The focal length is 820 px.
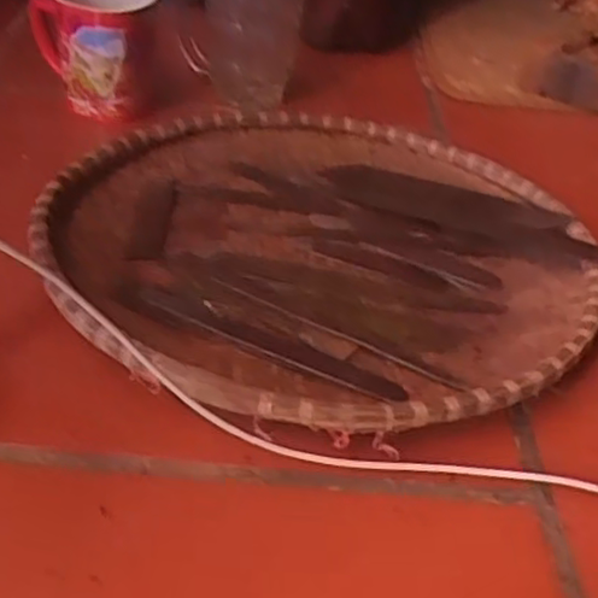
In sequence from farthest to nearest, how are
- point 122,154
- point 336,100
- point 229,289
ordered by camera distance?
point 336,100 → point 122,154 → point 229,289

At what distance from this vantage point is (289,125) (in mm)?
668

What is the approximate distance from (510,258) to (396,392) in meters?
0.170

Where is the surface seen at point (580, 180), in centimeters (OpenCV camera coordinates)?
(26.3, -11.1, 77.4)

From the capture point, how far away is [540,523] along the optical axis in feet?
1.243

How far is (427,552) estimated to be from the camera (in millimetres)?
360

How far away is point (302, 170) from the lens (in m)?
0.623

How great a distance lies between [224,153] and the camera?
2.094 ft

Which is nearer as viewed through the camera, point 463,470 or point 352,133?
point 463,470

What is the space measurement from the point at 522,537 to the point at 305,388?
0.126 metres

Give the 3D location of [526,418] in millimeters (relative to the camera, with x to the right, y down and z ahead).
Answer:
(118, 62, 428)

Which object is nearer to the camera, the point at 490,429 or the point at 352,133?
the point at 490,429

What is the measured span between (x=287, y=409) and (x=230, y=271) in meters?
0.147

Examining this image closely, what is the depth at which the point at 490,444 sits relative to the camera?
41.7 centimetres

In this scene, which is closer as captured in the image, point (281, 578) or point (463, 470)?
point (281, 578)

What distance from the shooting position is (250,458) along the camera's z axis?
38.6 centimetres

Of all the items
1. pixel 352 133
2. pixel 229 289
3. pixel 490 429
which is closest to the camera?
pixel 490 429

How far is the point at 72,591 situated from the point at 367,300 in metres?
0.251

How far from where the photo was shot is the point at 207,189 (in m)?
0.591

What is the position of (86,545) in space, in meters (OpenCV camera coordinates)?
(-0.088, 0.102, 0.338)

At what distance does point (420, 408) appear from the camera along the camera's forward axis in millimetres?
384

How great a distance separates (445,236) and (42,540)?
13.06 inches

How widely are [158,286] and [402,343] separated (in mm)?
146
